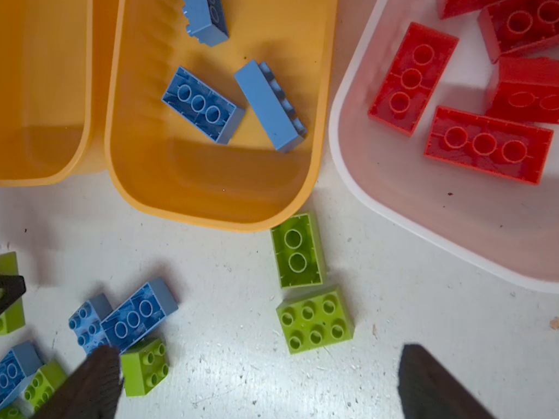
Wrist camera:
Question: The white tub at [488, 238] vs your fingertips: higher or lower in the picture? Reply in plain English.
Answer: The white tub at [488, 238] is higher in the picture.

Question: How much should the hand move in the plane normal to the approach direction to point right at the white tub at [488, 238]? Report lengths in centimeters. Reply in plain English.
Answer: Shift 15.7 centimetres right and 6.7 centimetres down.

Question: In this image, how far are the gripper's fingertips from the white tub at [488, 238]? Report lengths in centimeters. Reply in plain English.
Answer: approx 21.5 centimetres

